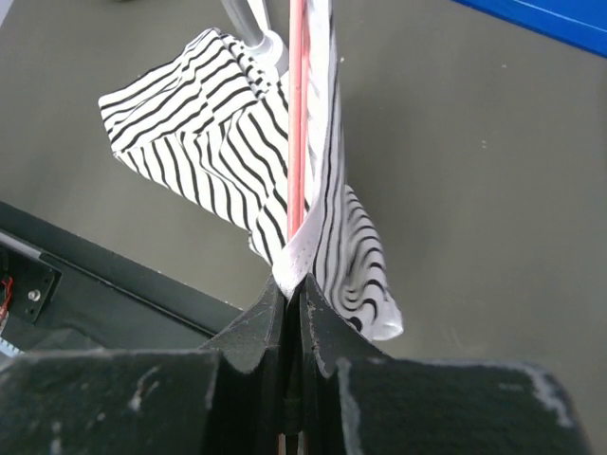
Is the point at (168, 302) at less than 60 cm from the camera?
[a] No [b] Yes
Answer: [b]
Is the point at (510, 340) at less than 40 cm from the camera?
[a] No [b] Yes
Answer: [b]
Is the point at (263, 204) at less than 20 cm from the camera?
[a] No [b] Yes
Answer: [a]
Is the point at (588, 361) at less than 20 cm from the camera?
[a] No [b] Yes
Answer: [a]
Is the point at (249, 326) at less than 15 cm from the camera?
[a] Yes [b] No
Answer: [a]
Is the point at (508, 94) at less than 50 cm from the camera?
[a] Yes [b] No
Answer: [a]
